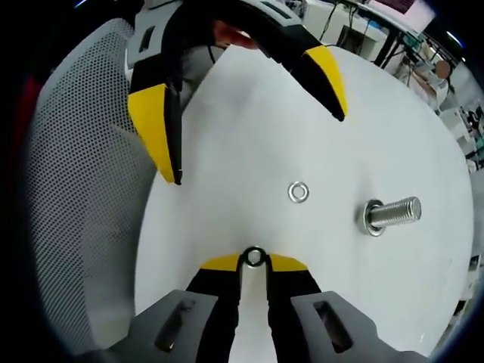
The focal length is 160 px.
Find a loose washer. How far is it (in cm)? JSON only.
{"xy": [299, 193], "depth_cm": 14.1}
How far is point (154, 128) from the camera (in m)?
0.065
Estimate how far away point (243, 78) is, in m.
0.186
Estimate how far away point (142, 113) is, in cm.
6.1
